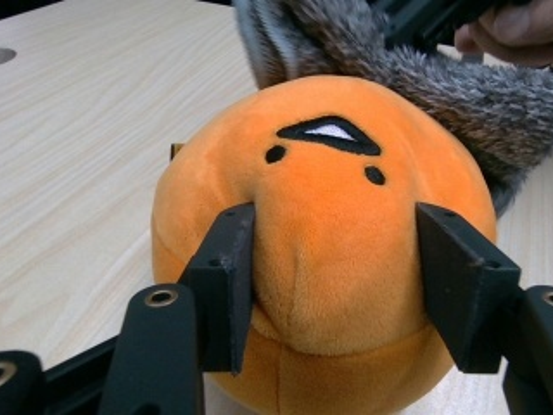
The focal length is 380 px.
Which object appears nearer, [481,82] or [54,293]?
[481,82]

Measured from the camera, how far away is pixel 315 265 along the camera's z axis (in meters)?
0.081

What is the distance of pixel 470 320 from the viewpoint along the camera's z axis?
0.221ft

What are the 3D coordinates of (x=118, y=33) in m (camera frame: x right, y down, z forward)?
(-0.174, -0.192, 0.424)

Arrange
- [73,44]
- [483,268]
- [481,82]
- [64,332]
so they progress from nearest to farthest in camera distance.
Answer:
[483,268]
[481,82]
[64,332]
[73,44]

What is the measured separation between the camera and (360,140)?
0.316ft

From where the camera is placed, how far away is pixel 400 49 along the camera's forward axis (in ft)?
0.508

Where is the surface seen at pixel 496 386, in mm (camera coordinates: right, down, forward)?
(90, 74, 147)

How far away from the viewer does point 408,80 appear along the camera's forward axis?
14.9 cm

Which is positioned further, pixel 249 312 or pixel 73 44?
pixel 73 44

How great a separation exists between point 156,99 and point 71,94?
7.3cm

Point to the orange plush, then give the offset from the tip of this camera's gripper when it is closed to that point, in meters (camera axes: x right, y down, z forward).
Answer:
(325, 225), offset (-0.006, -0.003, -0.029)

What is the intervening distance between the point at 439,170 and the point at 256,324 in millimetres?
62

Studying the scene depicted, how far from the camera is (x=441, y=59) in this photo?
0.513 ft

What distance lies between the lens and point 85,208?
226 millimetres

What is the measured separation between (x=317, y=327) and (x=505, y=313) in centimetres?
3.7

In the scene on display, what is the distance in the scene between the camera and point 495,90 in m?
0.139

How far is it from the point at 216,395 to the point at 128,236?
10.4 cm
